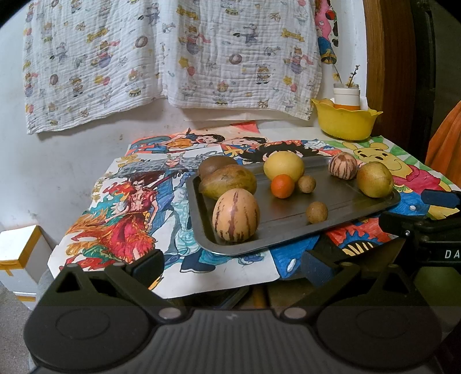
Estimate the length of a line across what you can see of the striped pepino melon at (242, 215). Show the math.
Real size ≈ 4.7 cm
Edge pixels: (213, 214), (259, 216)
Apparent size = √((259 − 213)² + (216 − 214)²) = 46 px
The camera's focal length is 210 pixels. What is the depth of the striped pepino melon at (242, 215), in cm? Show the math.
Depth = focal length × real size / apparent size = 210 × 4.7 / 46 = 21.5 cm
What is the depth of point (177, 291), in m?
0.173
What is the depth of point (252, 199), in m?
0.216
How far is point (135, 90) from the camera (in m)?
0.476
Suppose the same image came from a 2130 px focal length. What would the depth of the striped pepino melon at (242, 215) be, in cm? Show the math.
Depth = focal length × real size / apparent size = 2130 × 4.7 / 46 = 217.6 cm
